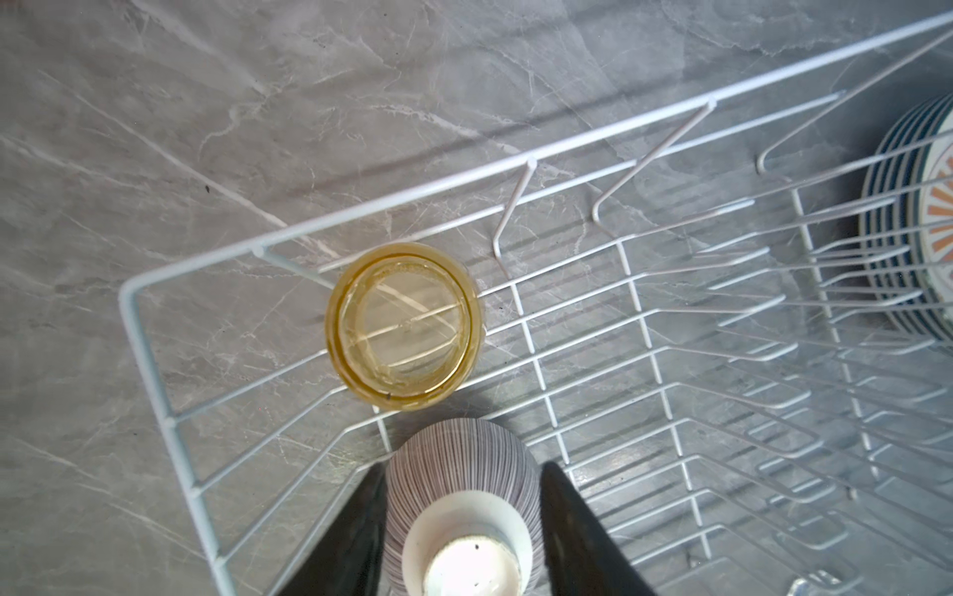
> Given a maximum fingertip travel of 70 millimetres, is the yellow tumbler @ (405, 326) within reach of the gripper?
No
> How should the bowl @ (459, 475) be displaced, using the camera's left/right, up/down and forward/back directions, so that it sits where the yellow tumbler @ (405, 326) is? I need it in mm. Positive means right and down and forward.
(-41, -71, 59)
